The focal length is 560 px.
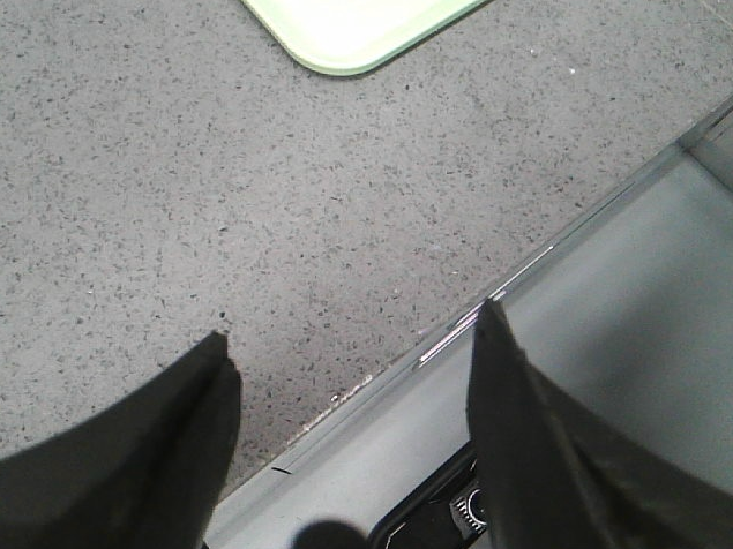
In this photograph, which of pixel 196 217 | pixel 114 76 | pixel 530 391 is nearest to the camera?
pixel 530 391

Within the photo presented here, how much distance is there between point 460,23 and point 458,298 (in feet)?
0.548

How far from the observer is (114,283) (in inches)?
10.11

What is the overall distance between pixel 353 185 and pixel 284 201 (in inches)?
1.40

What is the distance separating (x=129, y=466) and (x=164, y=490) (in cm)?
1.3

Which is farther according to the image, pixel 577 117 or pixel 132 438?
pixel 577 117

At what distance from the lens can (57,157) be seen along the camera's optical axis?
0.906 ft

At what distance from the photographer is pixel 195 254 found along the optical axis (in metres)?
0.264

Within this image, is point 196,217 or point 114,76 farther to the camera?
point 114,76

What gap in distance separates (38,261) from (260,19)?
169mm

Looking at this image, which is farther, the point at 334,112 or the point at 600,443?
the point at 334,112

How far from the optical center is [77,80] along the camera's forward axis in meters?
0.292

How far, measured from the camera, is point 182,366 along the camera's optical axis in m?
0.098

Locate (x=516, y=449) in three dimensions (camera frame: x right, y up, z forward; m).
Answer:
(0.025, -0.029, 0.098)

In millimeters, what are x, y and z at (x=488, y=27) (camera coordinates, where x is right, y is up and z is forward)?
(71, 144, 325)

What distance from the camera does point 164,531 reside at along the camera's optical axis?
88mm

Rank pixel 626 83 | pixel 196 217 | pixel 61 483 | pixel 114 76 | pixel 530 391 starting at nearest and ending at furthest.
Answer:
pixel 61 483, pixel 530 391, pixel 196 217, pixel 114 76, pixel 626 83

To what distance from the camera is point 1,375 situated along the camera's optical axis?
0.787 feet

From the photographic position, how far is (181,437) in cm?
9.1

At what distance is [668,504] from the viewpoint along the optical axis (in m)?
0.067

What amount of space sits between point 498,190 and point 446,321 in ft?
0.248

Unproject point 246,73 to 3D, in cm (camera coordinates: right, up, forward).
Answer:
(-6.4, 10.8, 30.1)

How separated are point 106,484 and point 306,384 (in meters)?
0.180
